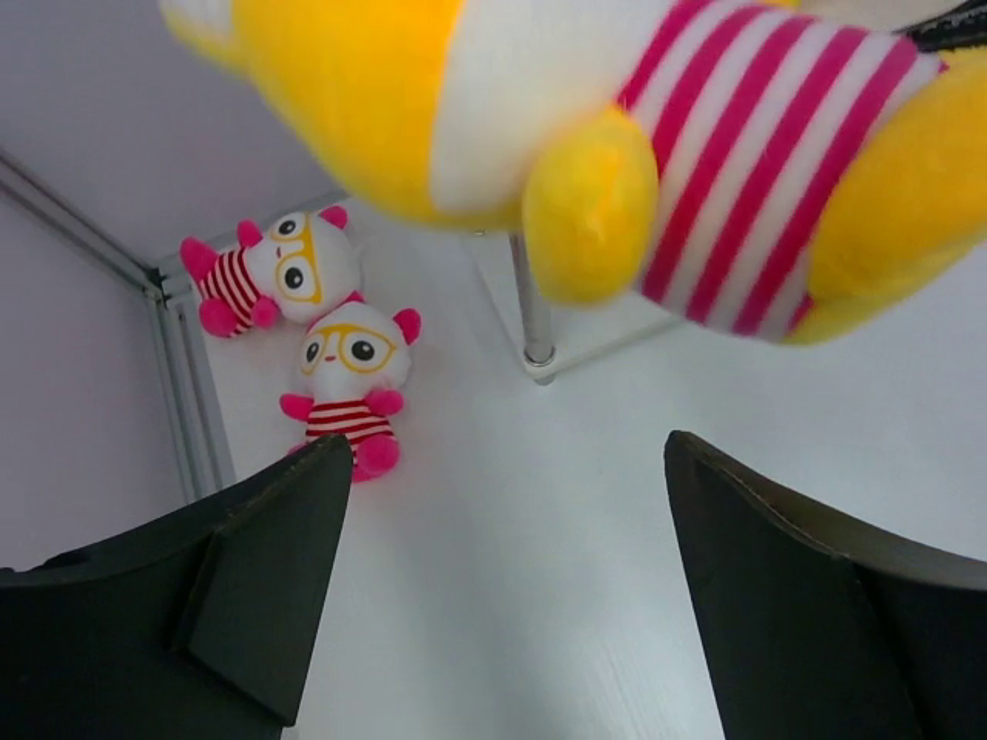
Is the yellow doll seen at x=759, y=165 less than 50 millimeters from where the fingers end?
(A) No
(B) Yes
A
